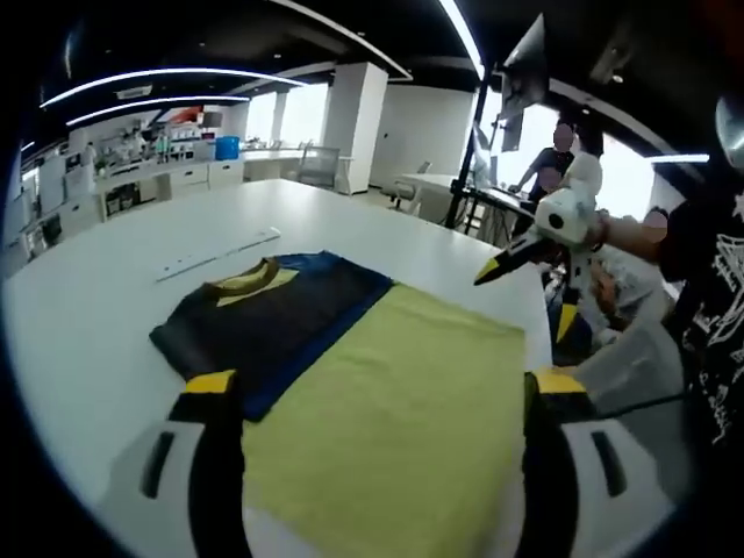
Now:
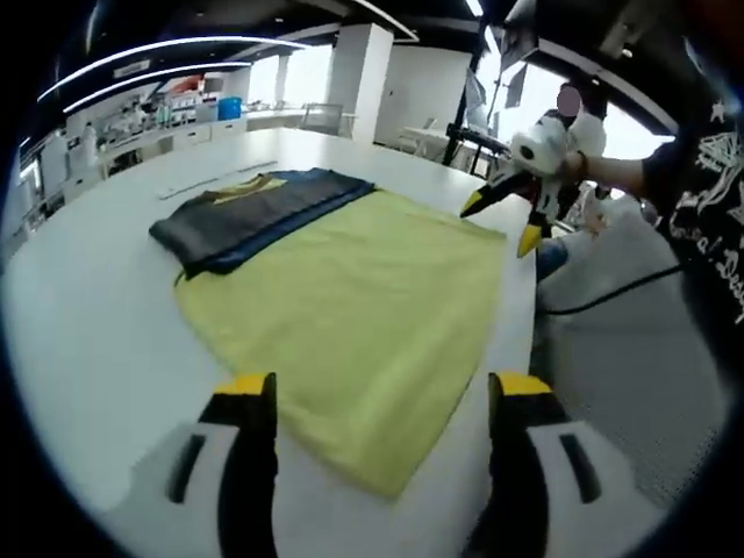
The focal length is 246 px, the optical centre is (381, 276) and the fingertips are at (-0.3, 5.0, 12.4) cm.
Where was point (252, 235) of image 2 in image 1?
[271, 368]
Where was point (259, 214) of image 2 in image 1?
[274, 332]
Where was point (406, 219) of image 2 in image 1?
[428, 326]
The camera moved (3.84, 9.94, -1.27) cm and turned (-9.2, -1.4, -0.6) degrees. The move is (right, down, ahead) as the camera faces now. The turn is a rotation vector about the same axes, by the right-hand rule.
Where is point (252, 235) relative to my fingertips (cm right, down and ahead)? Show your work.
Same point in image 1: (271, 368)
Lens distortion: too large to triangulate
Depth ≈ 24.4 cm
Right of the camera ≈ -14.3 cm
Down from the camera ≈ -4.5 cm
From the fingertips = (right, down, depth) − fingertips = (-14.3, -4.5, 24.4) − (-0.3, 5.0, 12.4) = (-14.0, -9.5, 12.0) cm
Between the fingers? no
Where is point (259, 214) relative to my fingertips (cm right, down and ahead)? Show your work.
Same point in image 1: (274, 332)
Lens distortion: too large to triangulate
Depth ≈ 28.0 cm
Right of the camera ≈ -15.6 cm
Down from the camera ≈ -7.9 cm
From the fingertips = (right, down, depth) − fingertips = (-15.6, -7.9, 28.0) − (-0.3, 5.0, 12.4) = (-15.3, -12.9, 15.6) cm
Between the fingers? no
